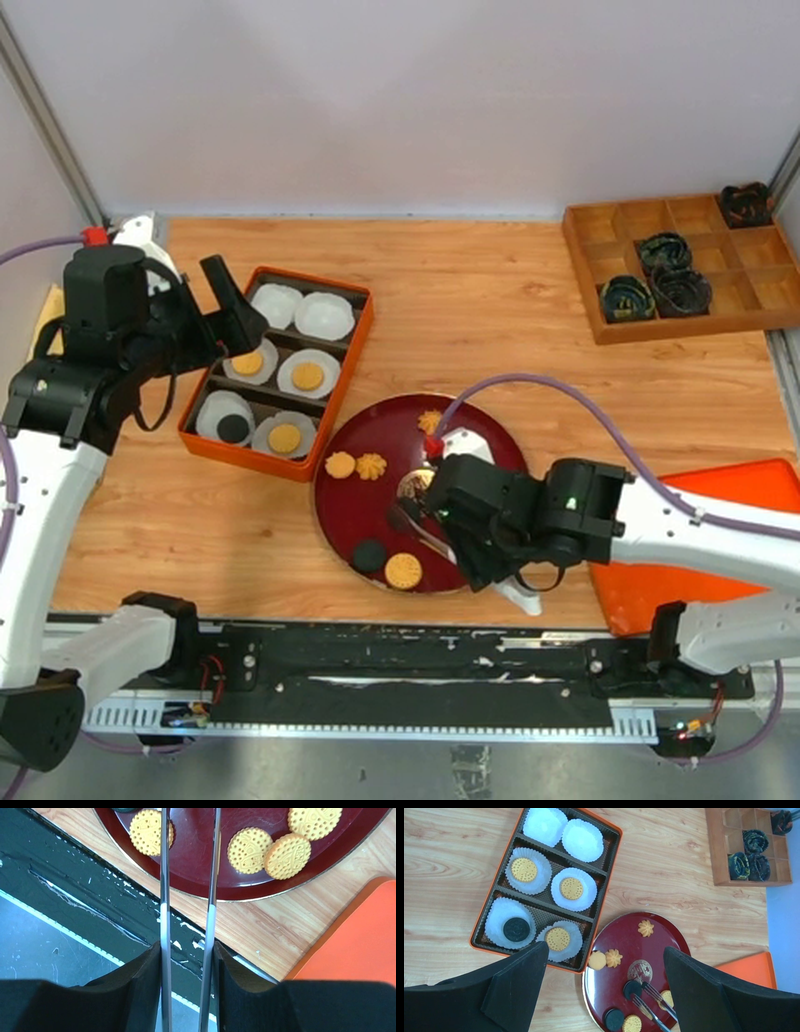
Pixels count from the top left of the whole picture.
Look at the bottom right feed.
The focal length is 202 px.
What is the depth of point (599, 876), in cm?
43.3
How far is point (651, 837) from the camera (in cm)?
54.0
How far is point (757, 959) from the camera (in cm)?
66.7
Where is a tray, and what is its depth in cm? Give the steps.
Position in the image: (543, 916)
Opposite edges: (497, 869), (604, 898)
Apparent size = √((604 - 497)² + (898 - 869)²) = 111 px
Real size ≈ 20.1 cm
Distance from the camera = focal length · real size / apparent size = 202 · 20.1 / 111 = 36.6 cm
